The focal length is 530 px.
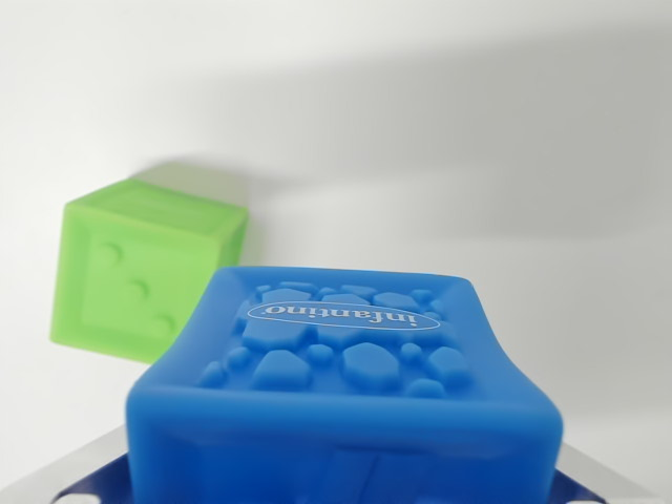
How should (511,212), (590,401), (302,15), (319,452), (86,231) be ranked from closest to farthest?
(319,452) < (86,231) < (302,15) < (511,212) < (590,401)

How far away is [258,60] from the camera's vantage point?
218mm

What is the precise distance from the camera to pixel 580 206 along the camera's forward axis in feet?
0.767

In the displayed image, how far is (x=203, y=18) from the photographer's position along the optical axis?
0.700 feet

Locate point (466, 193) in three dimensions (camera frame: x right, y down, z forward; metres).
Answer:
(0.053, -0.026, 0.232)

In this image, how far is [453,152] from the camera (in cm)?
22.8

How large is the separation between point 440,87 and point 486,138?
29mm

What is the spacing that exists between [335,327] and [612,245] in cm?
19.5

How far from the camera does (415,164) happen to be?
0.229 metres

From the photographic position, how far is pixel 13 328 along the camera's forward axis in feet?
0.823

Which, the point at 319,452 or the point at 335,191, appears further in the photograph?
the point at 335,191

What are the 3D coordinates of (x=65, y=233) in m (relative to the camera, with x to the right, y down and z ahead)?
(-0.095, -0.007, 0.183)

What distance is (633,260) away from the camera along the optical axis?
0.788ft

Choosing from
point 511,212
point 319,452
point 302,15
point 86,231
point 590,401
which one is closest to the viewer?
point 319,452

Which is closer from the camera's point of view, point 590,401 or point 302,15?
point 302,15

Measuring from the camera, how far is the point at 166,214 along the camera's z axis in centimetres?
20.0

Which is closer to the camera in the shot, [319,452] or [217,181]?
[319,452]

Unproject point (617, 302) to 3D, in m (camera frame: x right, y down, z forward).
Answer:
(0.126, 0.023, 0.246)

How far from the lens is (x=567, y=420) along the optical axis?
0.263 m

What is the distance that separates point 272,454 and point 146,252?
5.31 inches

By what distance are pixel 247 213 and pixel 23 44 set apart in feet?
0.365

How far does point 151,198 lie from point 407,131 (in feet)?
0.357
